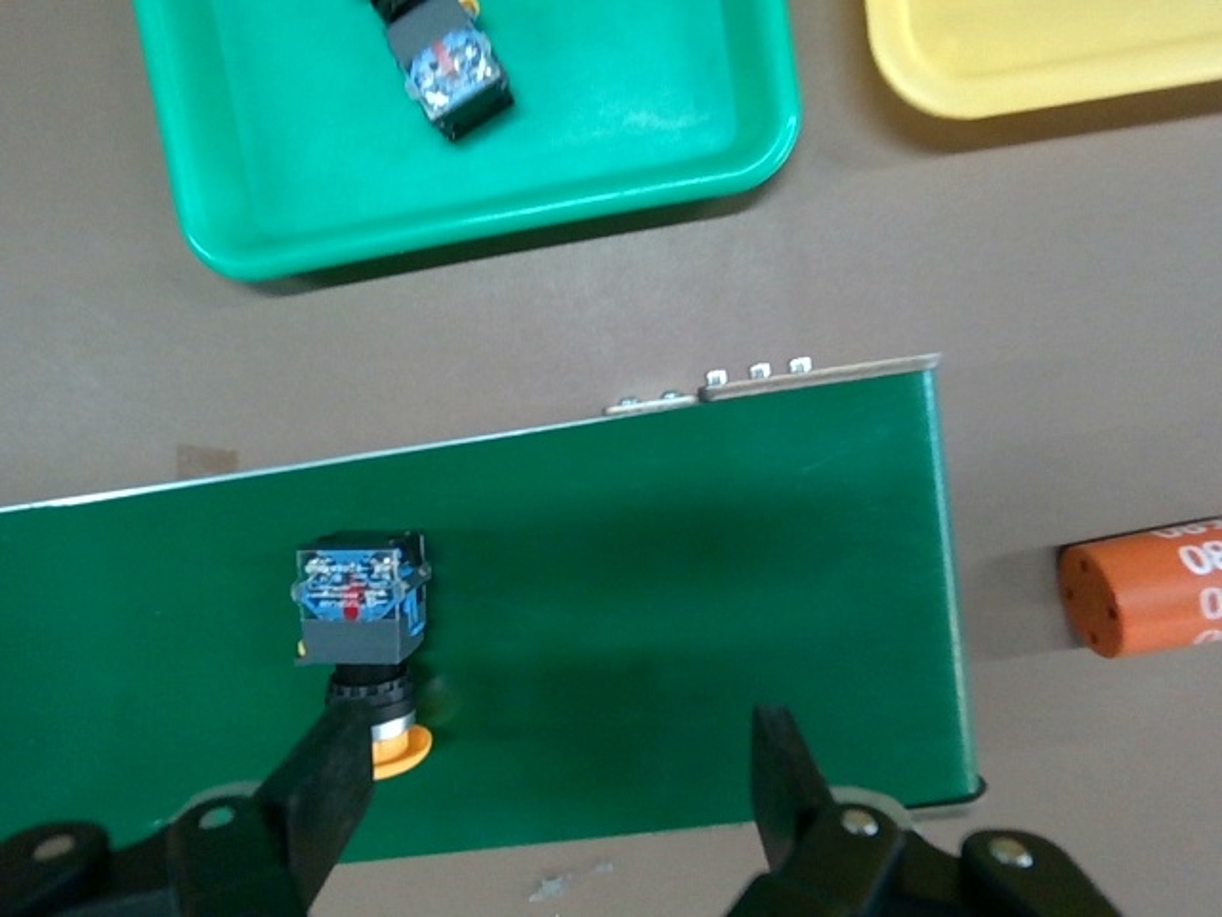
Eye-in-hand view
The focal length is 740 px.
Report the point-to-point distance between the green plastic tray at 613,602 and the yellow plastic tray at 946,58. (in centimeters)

25 centimetres

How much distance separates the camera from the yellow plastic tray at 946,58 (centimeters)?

29 centimetres

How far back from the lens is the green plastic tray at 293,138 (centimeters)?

32 centimetres

